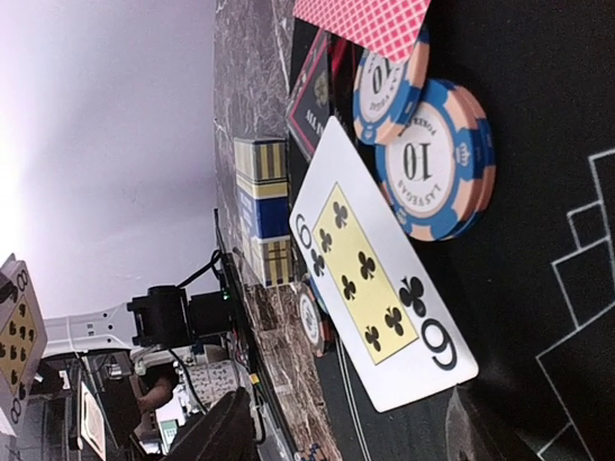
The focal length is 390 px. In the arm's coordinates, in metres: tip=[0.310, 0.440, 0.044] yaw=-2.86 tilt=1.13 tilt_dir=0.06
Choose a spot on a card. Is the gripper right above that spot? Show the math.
Card: at (408, 350)
Where the gripper would land: (423, 385)
Offset right in the picture ~ -0.008 m
Offset up in the picture ~ 0.010 m
Picture right, in the arm's axes = (cos(yaw), sin(yaw)) = (cos(-2.86), sin(-2.86)) = (-0.961, -0.278)
Picture up, in the arm's axes = (-sin(yaw), cos(yaw)) = (0.278, -0.961)
Move = offset right * picture right + offset up * picture up = -0.008 * (-0.961, -0.278) + 0.010 * (0.278, -0.961) = (0.010, -0.007) m
Goal = tip + move = (0.310, 0.440) + (0.010, -0.007) = (0.320, 0.433) m
Length of the move = sqrt(0.010**2 + (-0.007)**2) = 0.012 m
Lined up (within 0.02 m)? 0.012 < 0.02, so yes
